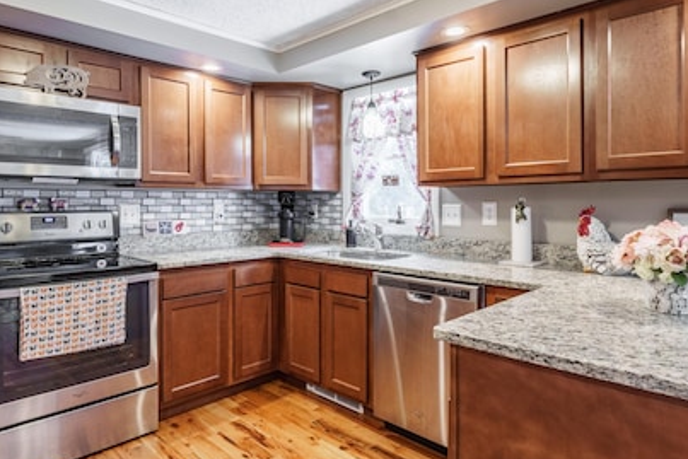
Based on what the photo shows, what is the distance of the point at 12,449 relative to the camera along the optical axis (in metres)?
2.07

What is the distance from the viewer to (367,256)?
10.0ft

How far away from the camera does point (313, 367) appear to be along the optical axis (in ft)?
9.64

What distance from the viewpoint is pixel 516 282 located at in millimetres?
2031

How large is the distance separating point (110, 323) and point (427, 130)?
1.98 metres

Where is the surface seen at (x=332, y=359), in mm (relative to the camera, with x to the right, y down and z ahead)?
(-73, 772, 2826)

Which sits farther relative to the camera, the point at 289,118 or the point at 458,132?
the point at 289,118

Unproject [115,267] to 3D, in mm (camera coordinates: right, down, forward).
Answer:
(-1175, 190, 2393)

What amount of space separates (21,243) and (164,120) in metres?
1.04

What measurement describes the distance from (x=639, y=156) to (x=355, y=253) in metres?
1.69

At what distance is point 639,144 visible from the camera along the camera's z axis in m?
1.95

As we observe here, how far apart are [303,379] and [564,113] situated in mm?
2169

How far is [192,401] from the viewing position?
281cm

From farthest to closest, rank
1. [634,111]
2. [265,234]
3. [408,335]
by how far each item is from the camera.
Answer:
[265,234], [408,335], [634,111]

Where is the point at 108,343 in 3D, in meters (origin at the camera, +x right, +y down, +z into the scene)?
(-1.17, 0.57, 2.34)

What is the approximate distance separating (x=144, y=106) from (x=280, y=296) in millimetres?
1464

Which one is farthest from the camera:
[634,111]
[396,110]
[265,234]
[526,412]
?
[265,234]

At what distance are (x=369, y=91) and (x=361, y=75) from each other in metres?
0.24

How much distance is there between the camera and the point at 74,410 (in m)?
2.26

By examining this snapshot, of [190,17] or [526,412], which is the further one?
[190,17]

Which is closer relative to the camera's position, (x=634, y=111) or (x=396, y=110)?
(x=634, y=111)

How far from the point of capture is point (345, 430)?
2.57 m

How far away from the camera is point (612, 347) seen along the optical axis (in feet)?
3.53
